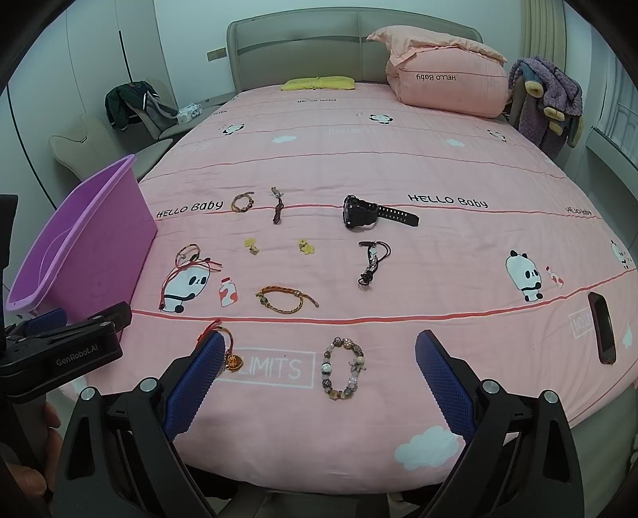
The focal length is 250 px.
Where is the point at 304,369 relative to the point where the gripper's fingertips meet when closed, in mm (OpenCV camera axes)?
(-21, 79, 145)

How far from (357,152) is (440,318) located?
0.498 meters

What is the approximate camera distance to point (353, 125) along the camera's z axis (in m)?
0.754

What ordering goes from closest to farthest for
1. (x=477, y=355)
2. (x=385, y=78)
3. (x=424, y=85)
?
(x=477, y=355)
(x=424, y=85)
(x=385, y=78)

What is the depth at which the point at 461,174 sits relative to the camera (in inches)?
21.01

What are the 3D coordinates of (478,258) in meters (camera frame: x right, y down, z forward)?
(0.269, -0.024, 0.358)

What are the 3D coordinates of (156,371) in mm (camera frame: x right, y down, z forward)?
(-235, 142, 270)

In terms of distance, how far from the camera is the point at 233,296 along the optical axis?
0.342m

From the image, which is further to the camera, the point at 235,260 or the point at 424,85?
the point at 424,85

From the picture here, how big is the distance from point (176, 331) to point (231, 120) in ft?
3.378

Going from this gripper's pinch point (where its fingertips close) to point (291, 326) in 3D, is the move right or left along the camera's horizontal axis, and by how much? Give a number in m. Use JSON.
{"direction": "left", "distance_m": 0.039}

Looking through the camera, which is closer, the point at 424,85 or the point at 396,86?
the point at 424,85

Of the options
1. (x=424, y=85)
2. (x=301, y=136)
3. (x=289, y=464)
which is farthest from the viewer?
(x=424, y=85)

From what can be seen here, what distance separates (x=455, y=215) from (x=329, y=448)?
455 millimetres

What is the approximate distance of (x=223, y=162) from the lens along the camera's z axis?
2.075 feet

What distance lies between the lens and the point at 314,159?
1.943 feet

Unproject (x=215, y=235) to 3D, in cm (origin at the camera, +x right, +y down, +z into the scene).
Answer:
(-20.0, -7.0, 43.2)

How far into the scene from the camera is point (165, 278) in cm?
37.4

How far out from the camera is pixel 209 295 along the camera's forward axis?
0.347 metres

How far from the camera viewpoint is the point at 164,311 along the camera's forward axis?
0.332m

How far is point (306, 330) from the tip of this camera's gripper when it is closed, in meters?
0.181

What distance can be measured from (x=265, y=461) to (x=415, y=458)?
0.167 meters

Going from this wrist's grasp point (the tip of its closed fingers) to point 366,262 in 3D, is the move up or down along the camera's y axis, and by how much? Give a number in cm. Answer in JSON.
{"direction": "up", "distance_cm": 5.1}

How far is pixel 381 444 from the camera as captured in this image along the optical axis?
214mm

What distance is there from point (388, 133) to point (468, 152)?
0.278 metres

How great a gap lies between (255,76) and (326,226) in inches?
66.51

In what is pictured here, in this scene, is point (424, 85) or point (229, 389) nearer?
point (229, 389)
